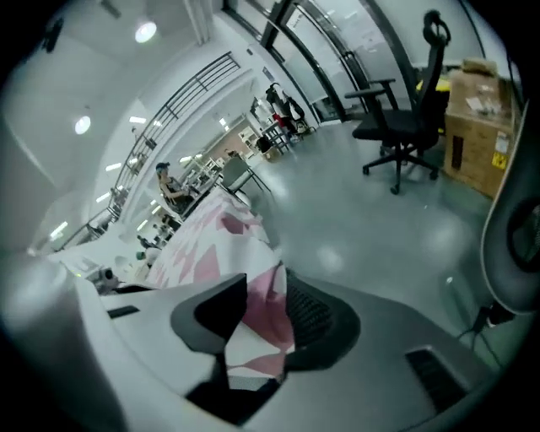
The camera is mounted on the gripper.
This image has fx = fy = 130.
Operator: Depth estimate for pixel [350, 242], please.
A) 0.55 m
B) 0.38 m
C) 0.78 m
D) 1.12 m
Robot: C
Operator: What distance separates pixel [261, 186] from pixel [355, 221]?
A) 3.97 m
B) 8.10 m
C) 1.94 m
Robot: C
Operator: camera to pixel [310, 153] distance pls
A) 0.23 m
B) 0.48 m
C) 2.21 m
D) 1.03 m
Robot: C
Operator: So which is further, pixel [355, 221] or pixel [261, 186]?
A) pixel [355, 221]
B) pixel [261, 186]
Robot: B
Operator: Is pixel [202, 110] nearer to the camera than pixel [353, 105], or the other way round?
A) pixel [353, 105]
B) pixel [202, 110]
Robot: A
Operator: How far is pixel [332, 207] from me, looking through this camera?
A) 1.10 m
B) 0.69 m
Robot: A
